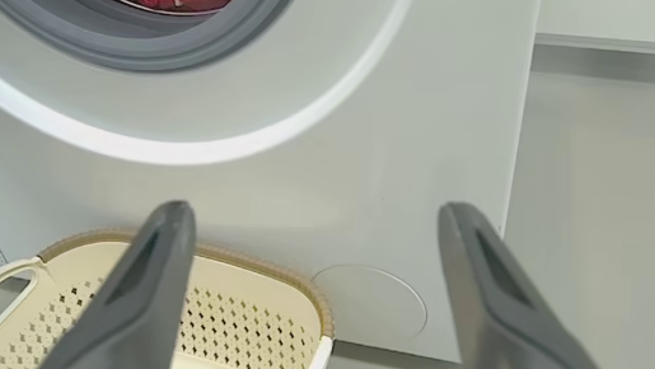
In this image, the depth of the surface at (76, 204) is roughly 55.7 cm.
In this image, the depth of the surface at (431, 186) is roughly 45.4 cm.
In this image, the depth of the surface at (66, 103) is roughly 50.9 cm.
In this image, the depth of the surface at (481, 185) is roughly 44.4 cm.
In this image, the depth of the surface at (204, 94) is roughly 47.3 cm.
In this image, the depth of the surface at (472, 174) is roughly 44.1 cm.
